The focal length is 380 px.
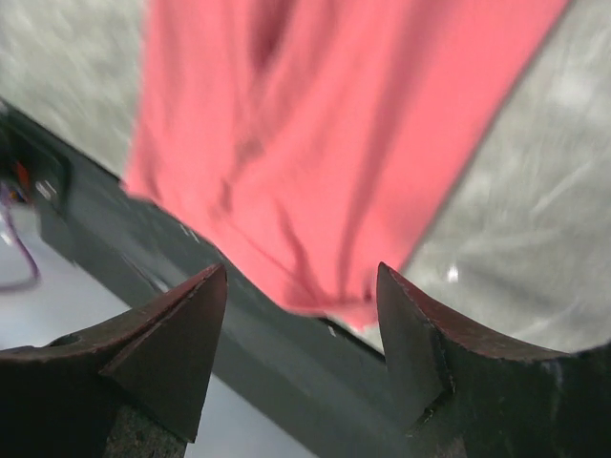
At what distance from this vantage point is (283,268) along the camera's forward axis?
0.774 ft

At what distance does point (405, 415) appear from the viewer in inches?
3.87

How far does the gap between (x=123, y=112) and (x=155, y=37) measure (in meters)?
0.070

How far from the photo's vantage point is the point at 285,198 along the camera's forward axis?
0.239 m

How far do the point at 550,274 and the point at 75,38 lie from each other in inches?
14.76

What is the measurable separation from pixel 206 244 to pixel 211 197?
0.046 m

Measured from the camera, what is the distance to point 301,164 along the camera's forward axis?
0.228m

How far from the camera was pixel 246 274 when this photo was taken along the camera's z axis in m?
0.242

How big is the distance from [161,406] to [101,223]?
1.037 ft

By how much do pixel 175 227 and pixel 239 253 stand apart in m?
0.084

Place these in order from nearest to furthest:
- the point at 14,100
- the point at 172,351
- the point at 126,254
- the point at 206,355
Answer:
1. the point at 172,351
2. the point at 206,355
3. the point at 126,254
4. the point at 14,100

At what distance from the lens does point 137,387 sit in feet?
0.246

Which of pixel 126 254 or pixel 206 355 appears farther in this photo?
pixel 126 254

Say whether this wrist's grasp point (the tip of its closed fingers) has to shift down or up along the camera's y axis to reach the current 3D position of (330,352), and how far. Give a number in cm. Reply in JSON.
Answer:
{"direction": "down", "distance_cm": 6.8}

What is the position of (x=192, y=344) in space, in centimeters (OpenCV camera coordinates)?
(-3.4, 3.4, 10.7)

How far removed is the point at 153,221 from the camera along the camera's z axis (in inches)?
12.39

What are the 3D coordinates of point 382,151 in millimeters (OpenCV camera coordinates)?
(37, -41, 201)

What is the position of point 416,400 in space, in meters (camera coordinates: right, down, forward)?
(0.024, 0.041, 0.087)

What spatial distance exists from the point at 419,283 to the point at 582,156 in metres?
0.100

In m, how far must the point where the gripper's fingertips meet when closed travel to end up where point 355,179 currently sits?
0.079

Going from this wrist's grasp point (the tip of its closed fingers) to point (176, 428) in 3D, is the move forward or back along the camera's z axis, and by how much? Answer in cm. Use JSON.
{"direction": "back", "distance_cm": 5.4}

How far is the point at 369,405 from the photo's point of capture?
0.254 m

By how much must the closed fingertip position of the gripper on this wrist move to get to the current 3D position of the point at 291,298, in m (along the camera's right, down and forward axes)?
(-0.008, 0.025, 0.079)

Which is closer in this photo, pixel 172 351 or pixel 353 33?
pixel 172 351

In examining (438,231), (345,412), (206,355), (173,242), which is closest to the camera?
(206,355)

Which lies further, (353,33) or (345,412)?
(345,412)

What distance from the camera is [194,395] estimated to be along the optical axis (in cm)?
10.9
